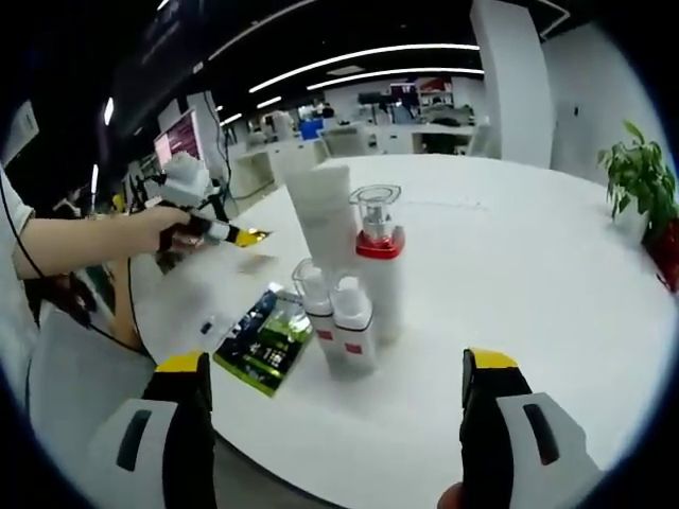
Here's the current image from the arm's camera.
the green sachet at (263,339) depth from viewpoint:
27.4 cm
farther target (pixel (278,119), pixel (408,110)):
pixel (278,119)
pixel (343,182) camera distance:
17.5 cm
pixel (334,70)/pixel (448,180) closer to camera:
pixel (448,180)
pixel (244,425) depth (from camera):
17.7 cm
